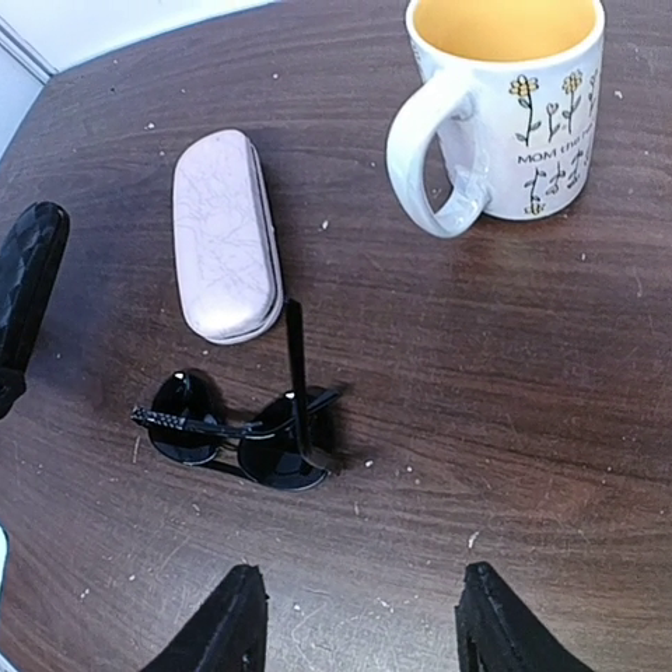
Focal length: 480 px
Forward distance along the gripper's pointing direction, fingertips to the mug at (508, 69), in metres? 0.118 metres
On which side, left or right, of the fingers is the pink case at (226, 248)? Left
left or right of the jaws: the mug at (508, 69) Right
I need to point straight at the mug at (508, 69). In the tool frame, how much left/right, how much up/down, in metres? Right: 0.057 metres, up: 0.116 metres
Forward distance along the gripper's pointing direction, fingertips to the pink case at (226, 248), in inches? 8.2 inches
